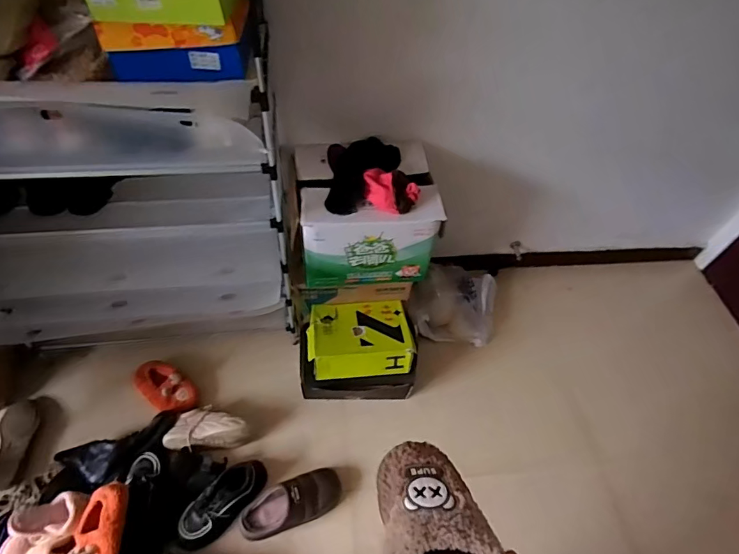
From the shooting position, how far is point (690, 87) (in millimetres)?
1540

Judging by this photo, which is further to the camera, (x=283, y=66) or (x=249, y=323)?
(x=249, y=323)

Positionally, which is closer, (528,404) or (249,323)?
(249,323)

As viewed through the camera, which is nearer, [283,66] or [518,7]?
[283,66]

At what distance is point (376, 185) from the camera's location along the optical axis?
1.14 meters

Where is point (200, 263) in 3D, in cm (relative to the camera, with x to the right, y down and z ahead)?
(-43.0, -3.3, 114.7)

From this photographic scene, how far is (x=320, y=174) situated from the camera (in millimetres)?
1224

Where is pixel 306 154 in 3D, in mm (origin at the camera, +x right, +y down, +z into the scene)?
(-183, -353, 1306)

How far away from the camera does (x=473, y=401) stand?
172.0 centimetres

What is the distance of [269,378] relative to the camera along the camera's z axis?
5.127ft

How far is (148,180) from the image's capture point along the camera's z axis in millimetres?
1134

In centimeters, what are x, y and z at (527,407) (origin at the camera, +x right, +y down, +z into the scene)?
(61.5, 50.8, 175.4)

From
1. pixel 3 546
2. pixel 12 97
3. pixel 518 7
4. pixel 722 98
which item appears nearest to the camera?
pixel 12 97

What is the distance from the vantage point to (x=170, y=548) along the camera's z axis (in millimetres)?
1219

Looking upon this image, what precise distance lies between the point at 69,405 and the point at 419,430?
114.9cm

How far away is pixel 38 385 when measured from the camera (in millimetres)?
1530

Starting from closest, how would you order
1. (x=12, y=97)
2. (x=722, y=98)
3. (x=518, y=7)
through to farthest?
(x=12, y=97) → (x=722, y=98) → (x=518, y=7)

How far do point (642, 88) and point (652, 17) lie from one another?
231 mm

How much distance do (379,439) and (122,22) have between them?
52.58 inches

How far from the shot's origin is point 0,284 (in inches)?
42.25

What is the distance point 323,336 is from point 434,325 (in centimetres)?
46.9

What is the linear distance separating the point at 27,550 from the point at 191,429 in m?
0.45

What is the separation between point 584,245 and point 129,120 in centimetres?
198.1
